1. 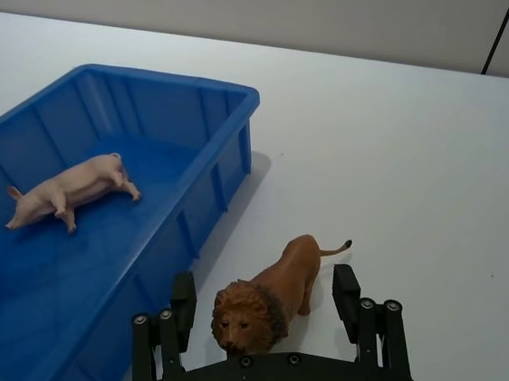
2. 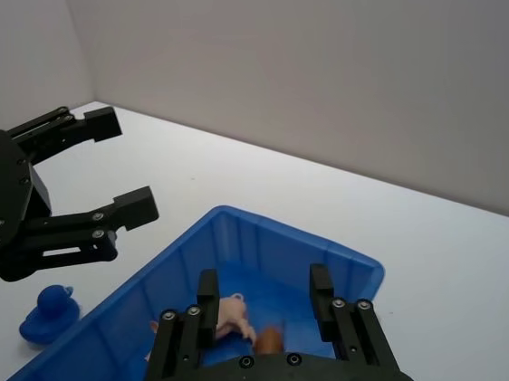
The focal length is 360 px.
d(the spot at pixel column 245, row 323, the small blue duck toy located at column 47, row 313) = 18.3 cm
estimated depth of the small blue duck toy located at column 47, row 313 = 32.5 cm
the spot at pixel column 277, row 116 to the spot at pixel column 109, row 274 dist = 34.1 cm
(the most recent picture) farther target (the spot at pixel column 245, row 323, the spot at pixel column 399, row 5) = the spot at pixel column 399, row 5
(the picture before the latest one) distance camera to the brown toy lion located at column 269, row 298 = 15.9 cm
